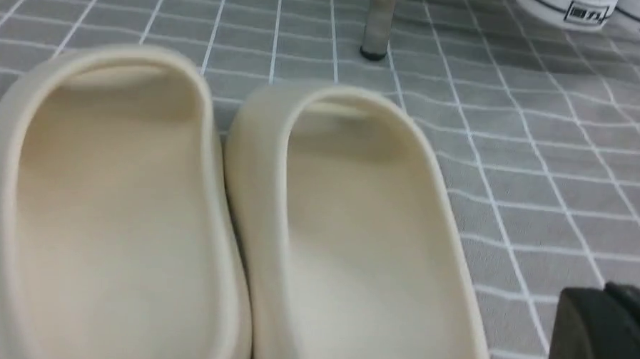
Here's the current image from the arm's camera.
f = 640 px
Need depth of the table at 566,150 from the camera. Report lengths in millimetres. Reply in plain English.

The distance between the lens and the table at 566,150 is 449 mm.

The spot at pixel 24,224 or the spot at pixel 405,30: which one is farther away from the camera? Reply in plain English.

In this photo, of the spot at pixel 24,224 and the spot at pixel 405,30, the more distant one is the spot at pixel 405,30.

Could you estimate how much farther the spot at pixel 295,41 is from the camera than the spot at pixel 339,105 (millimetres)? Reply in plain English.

The distance from the camera to the spot at pixel 295,41 exceeds that to the spot at pixel 339,105 by 195 mm.

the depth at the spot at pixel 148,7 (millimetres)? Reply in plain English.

The spot at pixel 148,7 lies at roughly 518 mm from the camera.

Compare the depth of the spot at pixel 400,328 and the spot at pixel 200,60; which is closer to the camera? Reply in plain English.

Checking the spot at pixel 400,328 against the spot at pixel 200,60, the one with less depth is the spot at pixel 400,328.

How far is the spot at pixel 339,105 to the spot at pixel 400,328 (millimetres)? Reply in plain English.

The spot at pixel 339,105 and the spot at pixel 400,328 sit about 115 mm from each other.

